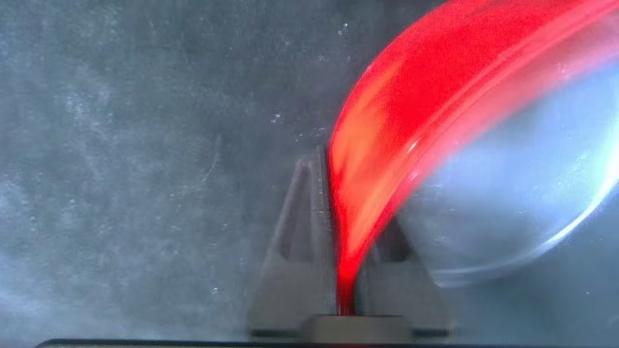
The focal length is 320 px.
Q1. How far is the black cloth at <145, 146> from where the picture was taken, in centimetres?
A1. In camera coordinates, the black cloth at <145, 146> has a depth of 13 centimetres.

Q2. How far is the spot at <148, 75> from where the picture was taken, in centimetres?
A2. In camera coordinates, the spot at <148, 75> has a depth of 11 centimetres.

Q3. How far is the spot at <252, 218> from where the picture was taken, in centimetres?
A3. In camera coordinates, the spot at <252, 218> has a depth of 14 centimetres.

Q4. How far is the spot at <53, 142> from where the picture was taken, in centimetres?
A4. In camera coordinates, the spot at <53, 142> has a depth of 12 centimetres.

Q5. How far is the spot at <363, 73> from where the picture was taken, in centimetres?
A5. In camera coordinates, the spot at <363, 73> has a depth of 11 centimetres.

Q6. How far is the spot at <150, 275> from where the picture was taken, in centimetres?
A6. In camera coordinates, the spot at <150, 275> has a depth of 16 centimetres.

